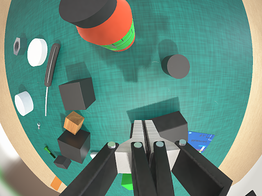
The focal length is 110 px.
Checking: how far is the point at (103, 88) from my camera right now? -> 15.2 cm
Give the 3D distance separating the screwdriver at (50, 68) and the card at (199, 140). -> 30.4 cm
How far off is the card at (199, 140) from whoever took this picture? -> 17.3 cm
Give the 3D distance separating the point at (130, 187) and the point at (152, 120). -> 18.6 cm
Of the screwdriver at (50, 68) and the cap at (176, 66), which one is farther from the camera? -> the screwdriver
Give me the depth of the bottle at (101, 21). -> 4.5 cm
